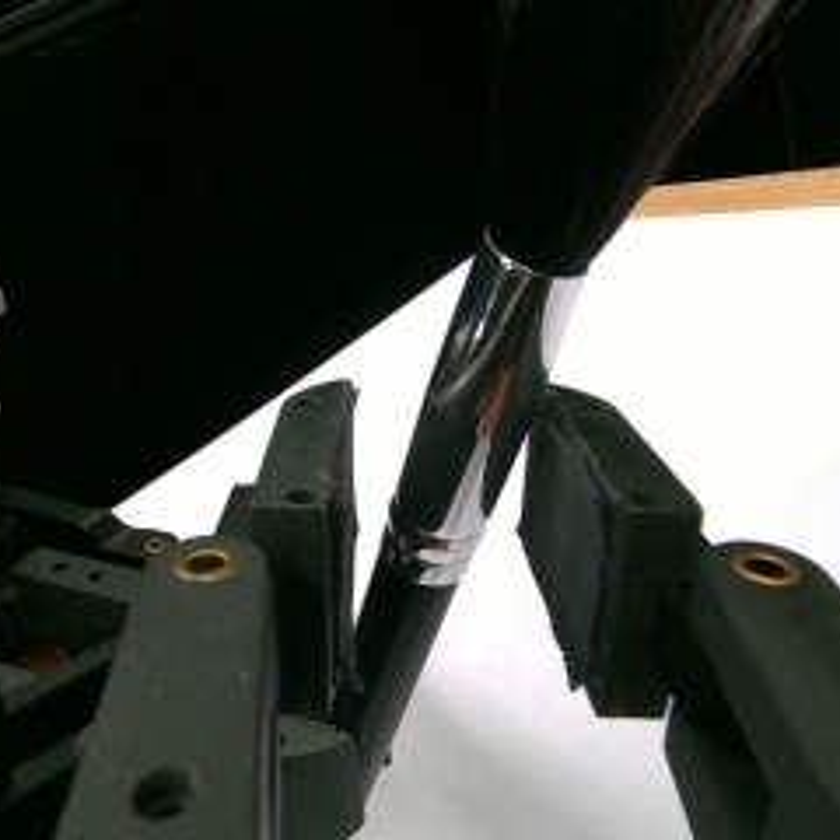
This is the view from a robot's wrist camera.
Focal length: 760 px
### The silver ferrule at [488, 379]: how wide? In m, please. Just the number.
0.012

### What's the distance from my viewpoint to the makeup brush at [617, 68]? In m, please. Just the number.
0.061

